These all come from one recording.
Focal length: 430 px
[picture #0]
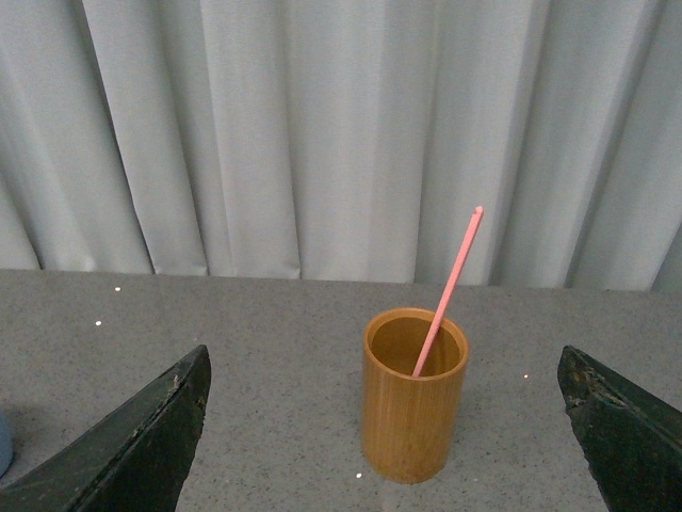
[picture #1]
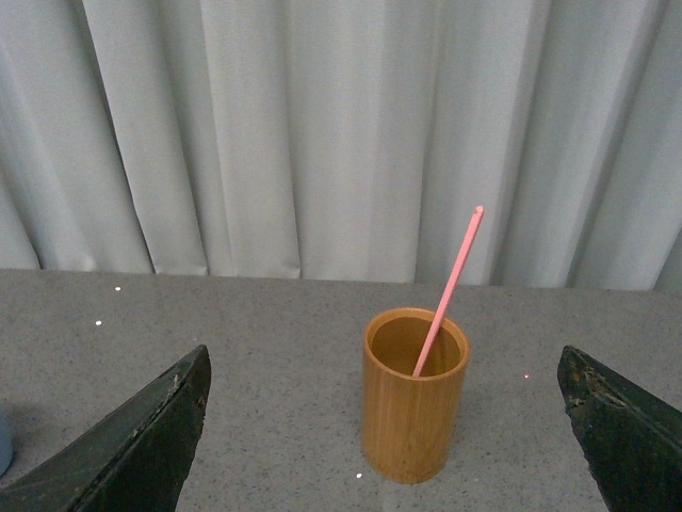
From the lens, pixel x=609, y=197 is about 61.1 cm away.
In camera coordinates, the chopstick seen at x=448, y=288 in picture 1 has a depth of 34.5 cm.
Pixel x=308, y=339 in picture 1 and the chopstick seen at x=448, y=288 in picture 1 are 22.8 cm apart.
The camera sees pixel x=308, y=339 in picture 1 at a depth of 52.0 cm.
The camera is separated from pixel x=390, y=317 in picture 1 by 35.4 cm.
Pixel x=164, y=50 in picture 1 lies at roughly 49.2 cm from the camera.
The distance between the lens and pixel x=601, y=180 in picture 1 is 57.5 cm.
